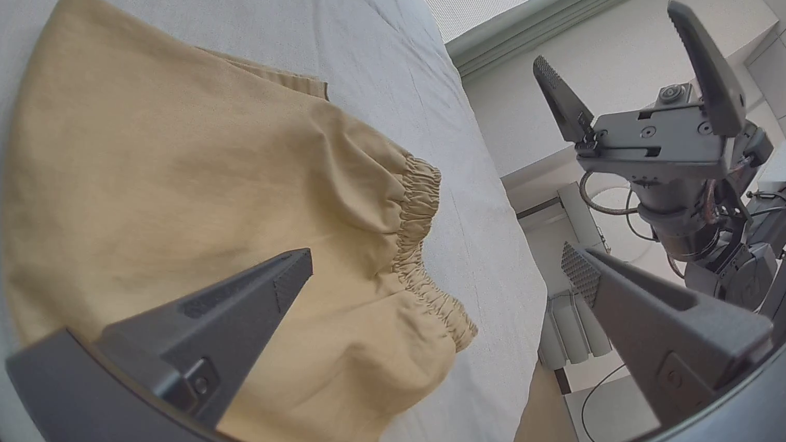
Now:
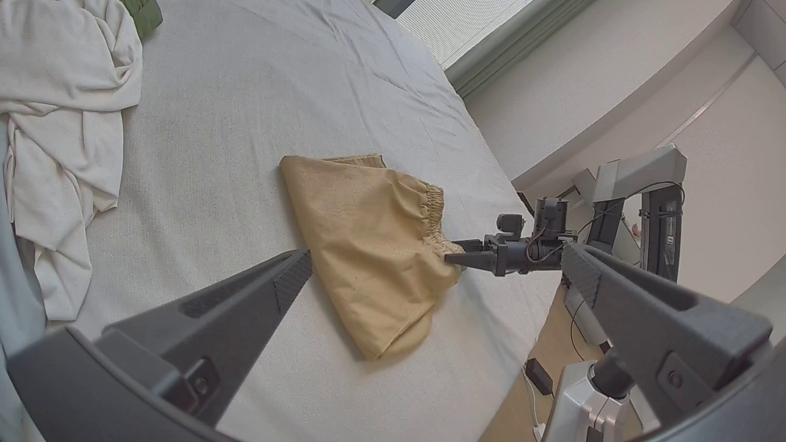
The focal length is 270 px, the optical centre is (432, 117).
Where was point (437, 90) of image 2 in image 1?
[435, 52]
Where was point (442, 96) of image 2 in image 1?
[439, 60]
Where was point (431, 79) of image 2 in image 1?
[429, 38]
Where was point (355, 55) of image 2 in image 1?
out of view
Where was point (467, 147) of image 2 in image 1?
[462, 126]
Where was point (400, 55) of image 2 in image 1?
out of view
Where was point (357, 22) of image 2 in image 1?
out of view
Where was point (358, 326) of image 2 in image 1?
out of view
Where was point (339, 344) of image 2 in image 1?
out of view
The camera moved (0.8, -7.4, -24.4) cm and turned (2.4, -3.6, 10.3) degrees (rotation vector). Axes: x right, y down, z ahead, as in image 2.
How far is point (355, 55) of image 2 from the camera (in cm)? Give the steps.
Match in image 1: out of view, so can't triangulate
Depth by eye ≈ 71.1 cm
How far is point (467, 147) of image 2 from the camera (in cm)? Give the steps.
Match in image 1: (462, 126)
Lens distortion: small
With the camera's turn undone = (462, 126) rotated by (-2.4, 3.6, -10.3) degrees = (481, 130)
Disparity in y = 130 - 147 = -17 px
Pixels from centre = 130 - 117 = 13 px
Depth = (focal length * move down - pixels from centre * move ahead) / disparity = (270 * (-7.4) - 13 * (-24.4)) / (-17) = (-1998 - (-317.2)) / (-17) = -1680.8 / (-17) = 98.9 cm
